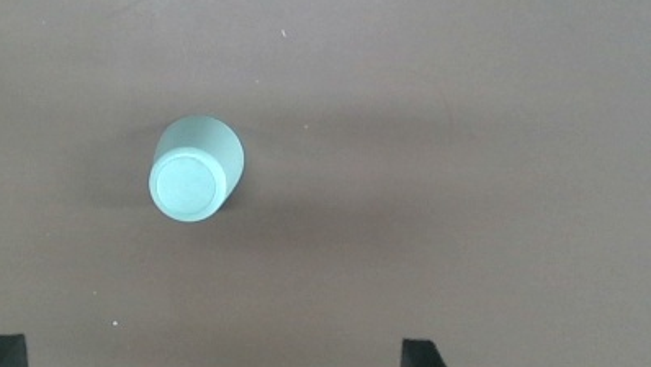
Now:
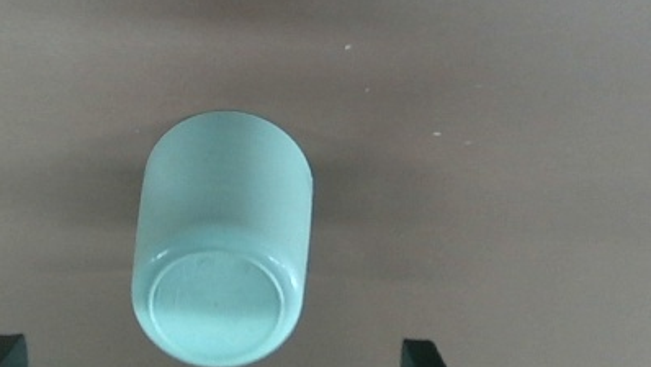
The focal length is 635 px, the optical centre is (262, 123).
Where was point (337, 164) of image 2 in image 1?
[256, 143]
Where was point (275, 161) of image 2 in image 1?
[221, 135]
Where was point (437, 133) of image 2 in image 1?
[306, 126]
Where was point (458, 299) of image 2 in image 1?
[329, 223]
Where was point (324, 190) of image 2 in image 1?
[250, 158]
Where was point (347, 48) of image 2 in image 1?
[257, 82]
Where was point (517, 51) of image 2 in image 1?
[342, 82]
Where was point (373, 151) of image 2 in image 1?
[274, 136]
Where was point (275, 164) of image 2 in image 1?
[220, 136]
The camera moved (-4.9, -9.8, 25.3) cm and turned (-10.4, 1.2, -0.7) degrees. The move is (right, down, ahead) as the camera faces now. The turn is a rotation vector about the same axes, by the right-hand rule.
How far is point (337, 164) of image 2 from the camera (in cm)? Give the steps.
In image 1: (256, 143)
Lens distortion: small
Corrected for the turn = (256, 143) rotated by (10.4, -1.2, 0.7) degrees = (243, 27)
Parallax in y = 27 - 164 = -137 px
Pixels from centre = 27 - 123 = -96 px
Depth = (focal length · move down - pixels from centre · move ahead) / parallax = (635 · (-9.8) - (-96) · 25.3) / (-137) = (-6223 - (-2428.8)) / (-137) = -3794.2 / (-137) = 27.7 cm
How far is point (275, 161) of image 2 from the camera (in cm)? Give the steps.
In image 1: (221, 135)
Lens distortion: small
Corrected for the turn = (221, 135) rotated by (10.4, -1.2, 0.7) degrees = (208, 18)
Parallax in y = 18 - 161 = -143 px
Pixels from centre = 18 - 123 = -105 px
Depth = (focal length · move down - pixels from centre · move ahead) / parallax = (635 · (-9.8) - (-105) · 25.3) / (-143) = (-6223 - (-2656.5)) / (-143) = -3566.5 / (-143) = 24.9 cm
